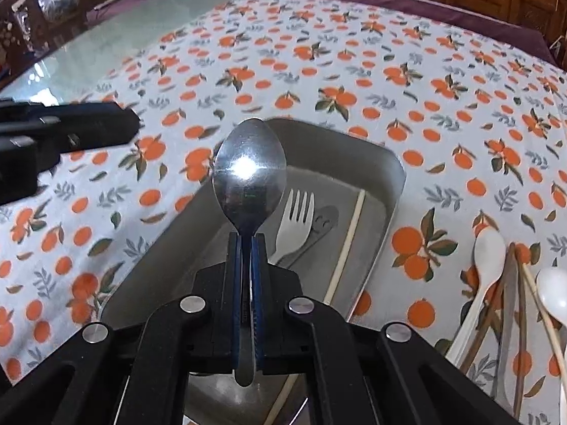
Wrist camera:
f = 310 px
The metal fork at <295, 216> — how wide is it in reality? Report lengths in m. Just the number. 0.024
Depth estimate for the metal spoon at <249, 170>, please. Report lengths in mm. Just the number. 125
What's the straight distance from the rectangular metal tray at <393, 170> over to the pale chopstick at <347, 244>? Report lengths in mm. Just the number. 64
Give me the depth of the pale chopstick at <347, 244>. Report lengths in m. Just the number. 0.215
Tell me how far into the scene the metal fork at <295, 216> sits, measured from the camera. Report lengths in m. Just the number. 0.230
